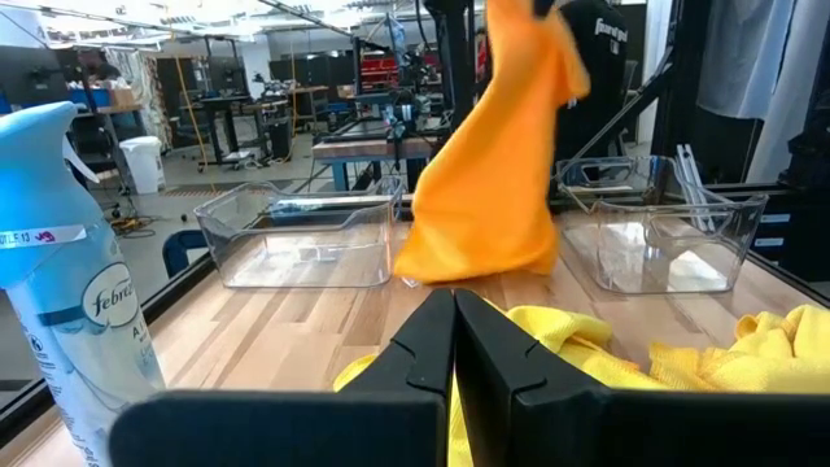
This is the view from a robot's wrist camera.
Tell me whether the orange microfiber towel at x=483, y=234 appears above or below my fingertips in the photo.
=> above
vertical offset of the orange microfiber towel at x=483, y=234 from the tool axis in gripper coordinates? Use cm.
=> down: 11.8 cm
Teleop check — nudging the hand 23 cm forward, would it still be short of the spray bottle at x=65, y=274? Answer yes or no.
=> no
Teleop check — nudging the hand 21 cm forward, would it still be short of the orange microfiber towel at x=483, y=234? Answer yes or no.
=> yes
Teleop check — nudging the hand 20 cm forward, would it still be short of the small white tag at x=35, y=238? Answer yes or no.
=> no
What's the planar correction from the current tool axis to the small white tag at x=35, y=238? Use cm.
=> left: 21.9 cm, down: 2.2 cm
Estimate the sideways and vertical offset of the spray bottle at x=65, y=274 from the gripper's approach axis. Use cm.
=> left: 21.2 cm, down: 4.5 cm
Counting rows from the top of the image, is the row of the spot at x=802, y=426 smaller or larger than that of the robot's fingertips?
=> larger
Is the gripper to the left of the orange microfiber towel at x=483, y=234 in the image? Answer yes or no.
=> yes
